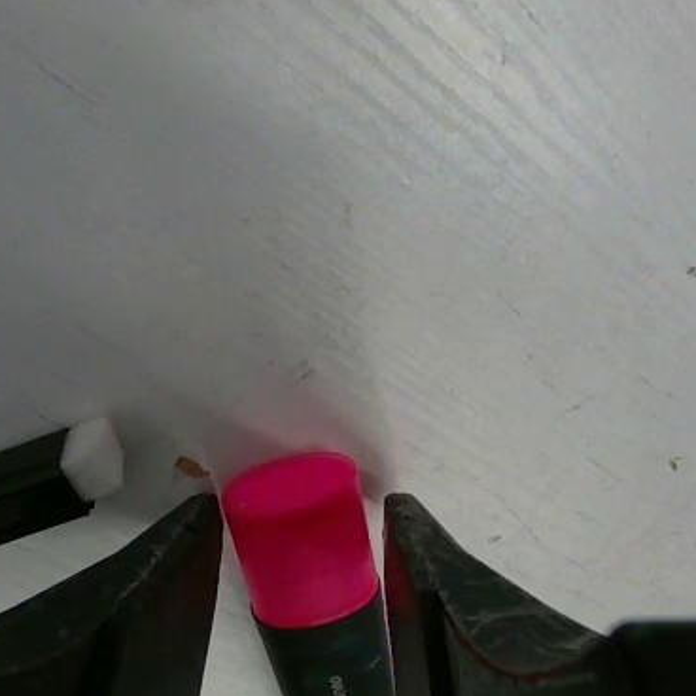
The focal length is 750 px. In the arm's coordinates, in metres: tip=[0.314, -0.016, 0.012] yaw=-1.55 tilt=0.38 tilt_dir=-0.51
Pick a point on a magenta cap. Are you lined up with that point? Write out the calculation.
Magenta cap: pixel (294, 511)
Going straight down, the gripper lands at: (297, 508)
Gap right in the picture ≈ -0.003 m
Gap up in the picture ≈ 0.008 m
Picture right, in the arm's axes = (cos(yaw), sin(yaw)) = (cos(-1.55), sin(-1.55)) = (0.021, -1.000)
Picture up, in the arm's axes = (-sin(yaw), cos(yaw)) = (1.000, 0.021)
Move = gap right * picture right + gap up * picture up = -0.003 * (0.021, -1.000) + 0.008 * (1.000, 0.021) = (0.008, 0.003) m
Target = tip + move = (0.314, -0.016) + (0.008, 0.003) = (0.322, -0.013) m
Length of the move = sqrt(0.008^2 + 0.003^2) = 0.009 m
Lined up (within 0.02 m)? 0.009 < 0.02, so yes
